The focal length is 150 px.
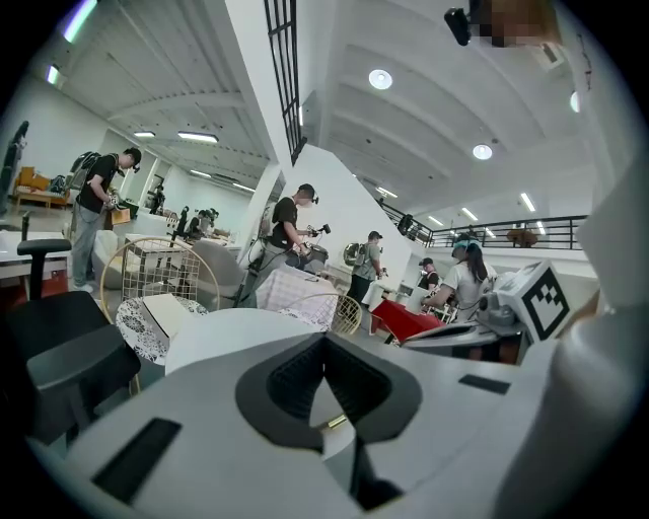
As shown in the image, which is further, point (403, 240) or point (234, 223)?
point (234, 223)

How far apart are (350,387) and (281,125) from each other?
3178mm

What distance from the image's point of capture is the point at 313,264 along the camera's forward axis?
2.974 m

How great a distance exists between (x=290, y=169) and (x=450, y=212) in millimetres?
7979

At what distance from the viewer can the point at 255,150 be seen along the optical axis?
292.1 cm

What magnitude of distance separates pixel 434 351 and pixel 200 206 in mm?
7319

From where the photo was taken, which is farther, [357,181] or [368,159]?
[368,159]

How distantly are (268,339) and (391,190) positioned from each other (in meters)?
8.657

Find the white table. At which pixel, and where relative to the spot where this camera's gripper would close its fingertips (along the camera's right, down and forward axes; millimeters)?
(228,334), offset (-264, 152, 244)

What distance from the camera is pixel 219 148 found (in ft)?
9.846

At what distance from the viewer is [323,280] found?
6.175 ft

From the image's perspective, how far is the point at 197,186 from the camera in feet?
16.074

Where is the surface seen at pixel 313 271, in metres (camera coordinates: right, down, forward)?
(-0.179, 0.243, 2.921)

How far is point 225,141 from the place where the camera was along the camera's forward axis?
8.669 feet

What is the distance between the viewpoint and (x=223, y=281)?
91.9 centimetres

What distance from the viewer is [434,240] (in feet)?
19.139

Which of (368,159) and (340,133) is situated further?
(368,159)

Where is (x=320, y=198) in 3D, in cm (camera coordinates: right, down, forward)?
(-5.6, -153.7, 374.0)
